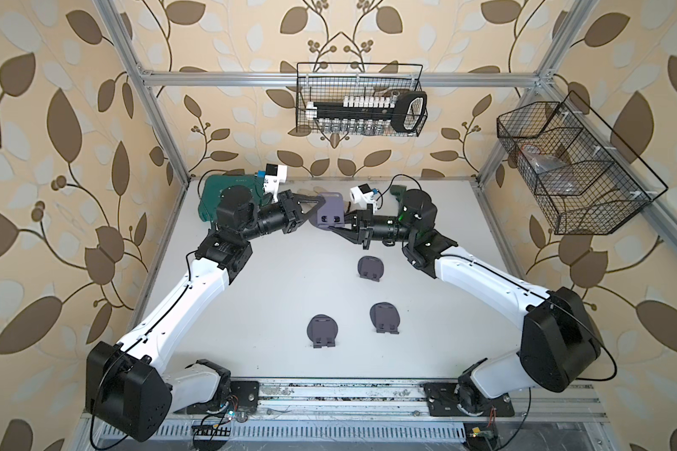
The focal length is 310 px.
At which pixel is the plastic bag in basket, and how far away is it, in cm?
(556, 176), 71.3 cm
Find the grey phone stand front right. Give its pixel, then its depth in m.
(384, 316), 0.880 m
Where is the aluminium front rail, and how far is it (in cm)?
(275, 401), 76.9 cm
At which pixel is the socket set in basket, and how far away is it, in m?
(404, 111), 0.847 m
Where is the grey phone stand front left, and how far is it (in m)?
(322, 330), 0.855 m
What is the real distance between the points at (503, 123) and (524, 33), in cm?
24.3
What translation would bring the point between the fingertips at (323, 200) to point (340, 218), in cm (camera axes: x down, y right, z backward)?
3.9, 3.7, 0.3
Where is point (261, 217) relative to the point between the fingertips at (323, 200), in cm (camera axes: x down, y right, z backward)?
3.5, -12.5, 6.8
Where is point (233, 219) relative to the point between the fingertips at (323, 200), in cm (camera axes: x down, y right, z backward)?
3.5, -16.1, 14.2
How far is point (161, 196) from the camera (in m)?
1.078
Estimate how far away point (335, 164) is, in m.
1.215
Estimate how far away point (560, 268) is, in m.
0.884
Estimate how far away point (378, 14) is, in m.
0.810
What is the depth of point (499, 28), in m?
0.834
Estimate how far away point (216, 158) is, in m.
1.191
